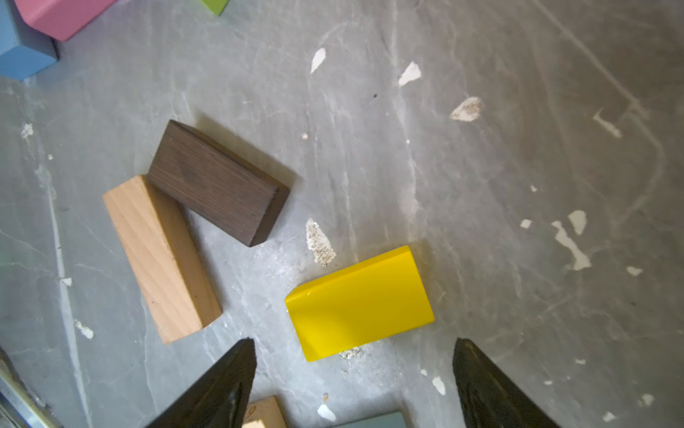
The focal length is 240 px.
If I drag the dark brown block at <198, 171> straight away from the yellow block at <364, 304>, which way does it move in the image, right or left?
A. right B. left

B. left

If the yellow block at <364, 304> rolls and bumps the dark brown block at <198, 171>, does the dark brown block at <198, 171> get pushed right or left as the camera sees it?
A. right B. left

B. left

